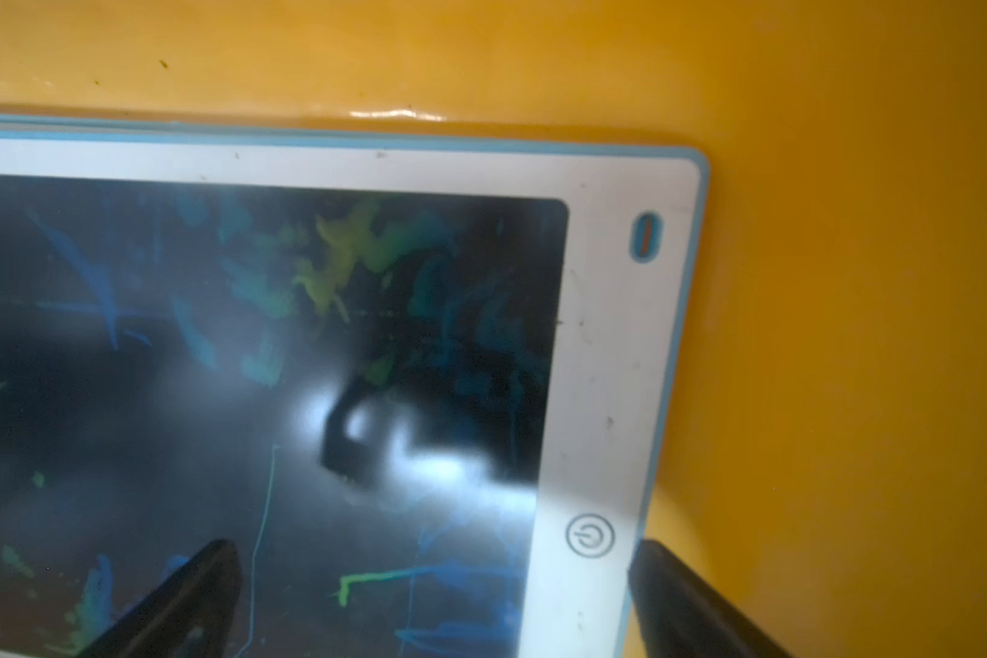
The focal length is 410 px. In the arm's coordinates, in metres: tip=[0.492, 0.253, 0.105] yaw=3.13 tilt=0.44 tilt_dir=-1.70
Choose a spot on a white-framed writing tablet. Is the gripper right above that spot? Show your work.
White-framed writing tablet: at (259, 343)
Where the gripper would land: (438, 507)
Error right in the image ~ -0.050 m
Error up in the image ~ 0.046 m
Image right, in the arm's axes = (cos(yaw), sin(yaw)) = (cos(3.13), sin(3.13)) = (-1.000, 0.012)
Image up, in the arm's axes = (-sin(yaw), cos(yaw)) = (-0.012, -1.000)
Move = error right * image right + error up * image up = -0.050 * (-1.000, 0.012) + 0.046 * (-0.012, -1.000) = (0.049, -0.047) m
Target = tip + move = (0.492, 0.253) + (0.049, -0.047) = (0.541, 0.206) m
Distance to move = sqrt(0.049**2 + (-0.047)**2) = 0.068 m
Lined up (within 0.02 m)? 0.068 >= 0.02, so no
